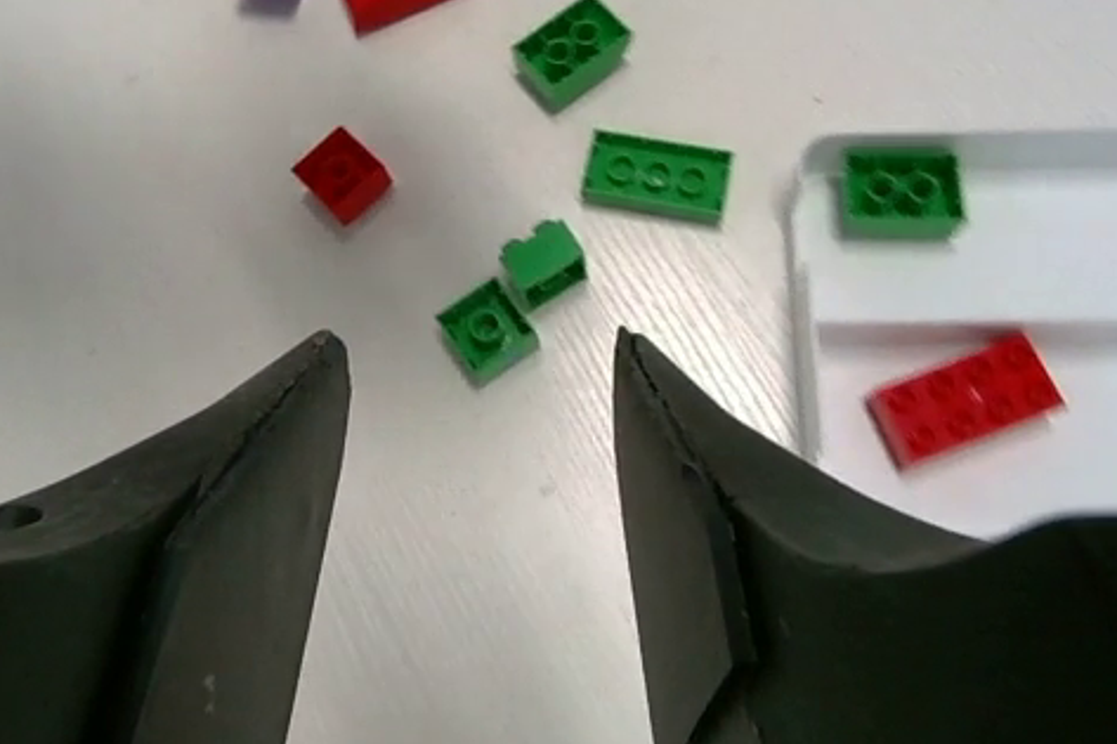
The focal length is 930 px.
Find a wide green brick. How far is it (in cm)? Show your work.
Position in the image: (487, 334)
Opposite edges: (464, 299), (509, 366)
Span in the image = √((509 − 464)² + (366 − 299)²) = 81 px
Physical span ≈ 3.5 cm
Depth = focal length × physical span / span in the image = 930 × 3.5 / 81 = 40.2 cm
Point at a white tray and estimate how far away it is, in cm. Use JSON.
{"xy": [1113, 244], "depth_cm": 38.8}
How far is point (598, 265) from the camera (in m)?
0.41
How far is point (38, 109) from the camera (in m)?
0.48
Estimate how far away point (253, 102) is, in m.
0.47
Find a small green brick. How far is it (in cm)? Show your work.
Position in the image: (577, 48)
Opposite edges: (526, 85), (619, 19)
Span in the image = √((619 − 526)² + (85 − 19)²) = 114 px
Physical span ≈ 5.4 cm
Depth = focal length × physical span / span in the image = 930 × 5.4 / 114 = 44.1 cm
